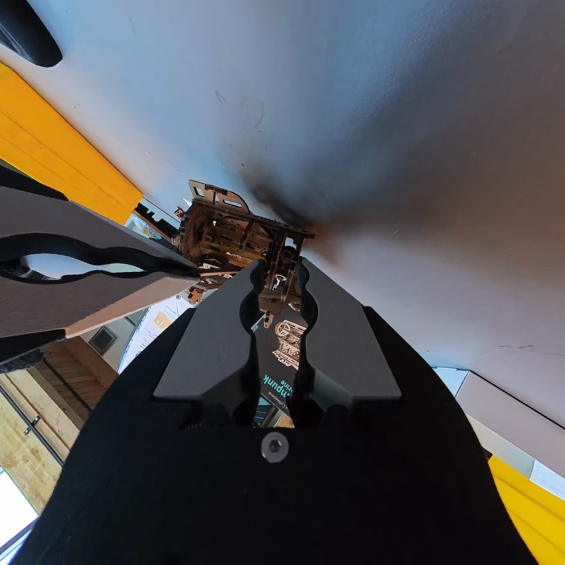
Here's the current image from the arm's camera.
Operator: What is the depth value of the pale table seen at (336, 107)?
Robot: 3.0 inches
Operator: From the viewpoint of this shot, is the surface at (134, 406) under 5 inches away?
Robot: Yes
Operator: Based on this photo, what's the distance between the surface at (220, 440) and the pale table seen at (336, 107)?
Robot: 3.9 inches
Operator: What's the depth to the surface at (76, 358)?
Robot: 157.5 inches
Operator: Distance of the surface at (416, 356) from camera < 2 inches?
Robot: No
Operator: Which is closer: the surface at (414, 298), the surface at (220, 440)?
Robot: The surface at (220, 440)
